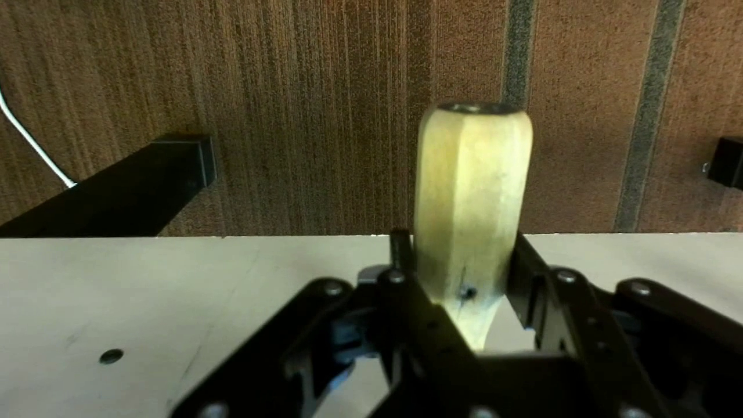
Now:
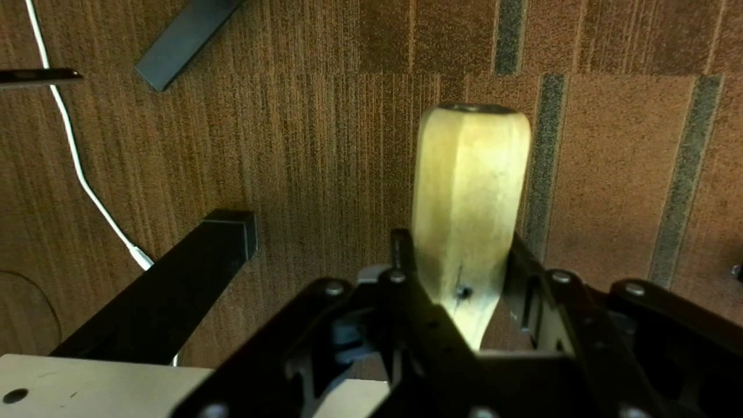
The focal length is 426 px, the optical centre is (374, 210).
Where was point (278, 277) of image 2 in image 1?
[242, 208]
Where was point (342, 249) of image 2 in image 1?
[310, 172]
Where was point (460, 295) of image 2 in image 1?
moved
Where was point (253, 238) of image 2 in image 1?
[211, 164]
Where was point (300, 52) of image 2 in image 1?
out of view
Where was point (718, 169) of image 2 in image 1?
[689, 61]
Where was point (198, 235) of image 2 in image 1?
[147, 154]
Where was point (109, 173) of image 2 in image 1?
[36, 97]
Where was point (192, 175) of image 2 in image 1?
[135, 94]
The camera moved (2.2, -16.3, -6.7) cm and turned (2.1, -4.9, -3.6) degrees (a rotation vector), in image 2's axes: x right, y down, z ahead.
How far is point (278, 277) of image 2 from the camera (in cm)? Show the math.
In image 1: (242, 208)
Lens distortion: small
Corrected for the turn = (242, 208) rotated by (-2.1, 4.9, 3.6) degrees = (281, 217)
Disparity in y = 217 − 277 = -60 px
Pixels from centre = 217 − 210 = 7 px
Depth = (focal length × move down − pixels from centre × move ahead) / disparity = (426 × (-16.3) − 7 × (-6.7)) / (-60) = (-6943.8 − (-46.9)) / (-60) = -6896.9 / (-60) = 114.9 cm
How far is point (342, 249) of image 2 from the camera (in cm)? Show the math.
In image 1: (310, 172)
Lens distortion: small
Corrected for the turn = (310, 172) rotated by (-2.1, 4.9, 3.6) degrees = (349, 185)
Disparity in y = 185 − 249 = -64 px
Pixels from centre = 185 − 210 = -25 px
Depth = (focal length × move down − pixels from centre × move ahead) / disparity = (426 × (-16.3) − (-25) × (-6.7)) / (-64) = (-6943.8 − 167.5) / (-64) = -7111.3 / (-64) = 111.1 cm
